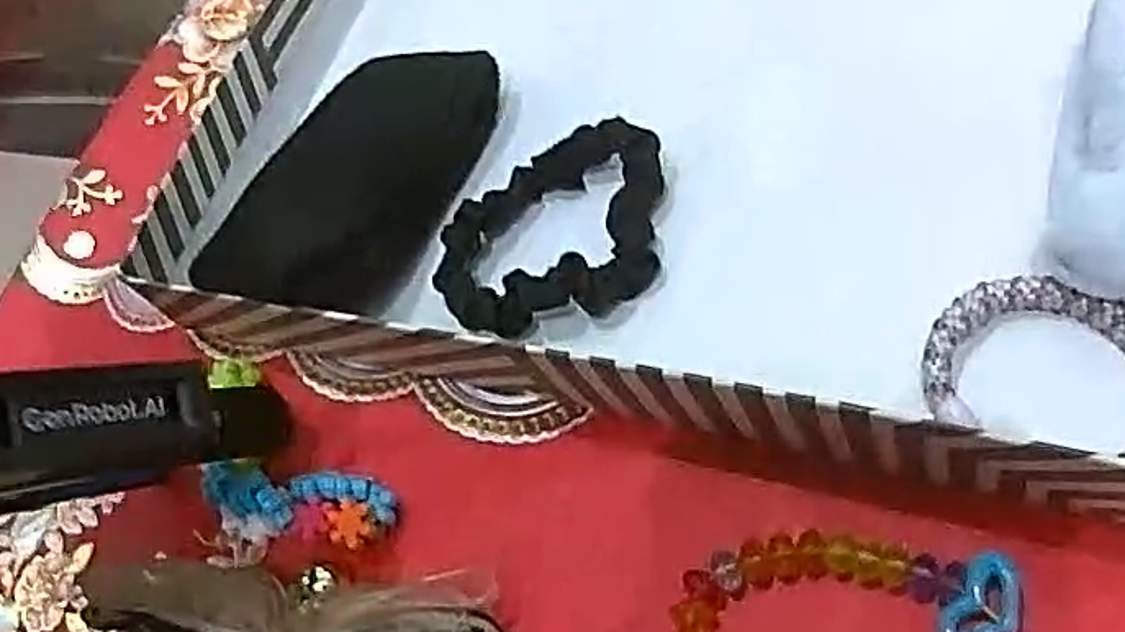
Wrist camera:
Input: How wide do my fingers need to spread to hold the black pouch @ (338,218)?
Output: Approximately 5.1 cm
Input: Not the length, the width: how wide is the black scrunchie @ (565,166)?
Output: Approximately 6.7 cm
